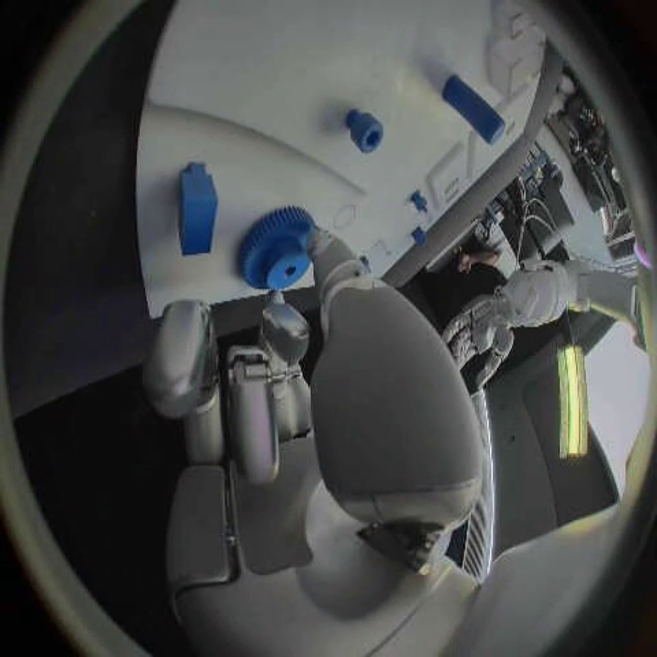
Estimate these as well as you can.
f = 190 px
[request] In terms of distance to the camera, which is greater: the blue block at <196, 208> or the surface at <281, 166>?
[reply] surface at <281, 166>
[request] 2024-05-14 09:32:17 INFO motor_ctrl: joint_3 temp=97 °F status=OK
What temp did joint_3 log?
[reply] It logged 97 °F.
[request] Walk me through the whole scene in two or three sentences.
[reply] A grey robotic hand is seen up close through a round fisheye view, with its fingertips at a blue toothed part. More blue parts sit on a pale surface behind it. A second robotic hand is off to the right, with cluttered background beyond it.
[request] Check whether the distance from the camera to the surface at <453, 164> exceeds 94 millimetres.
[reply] yes
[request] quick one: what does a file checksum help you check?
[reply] It helps you check that a file hasn't been corrupted or changed.
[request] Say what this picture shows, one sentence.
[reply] A wrist-camera view of a robotic hand reaching for a blue gear-like part on a pale surface with other blue parts around.
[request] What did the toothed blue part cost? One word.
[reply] Unknown
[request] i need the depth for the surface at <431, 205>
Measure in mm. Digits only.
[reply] 223
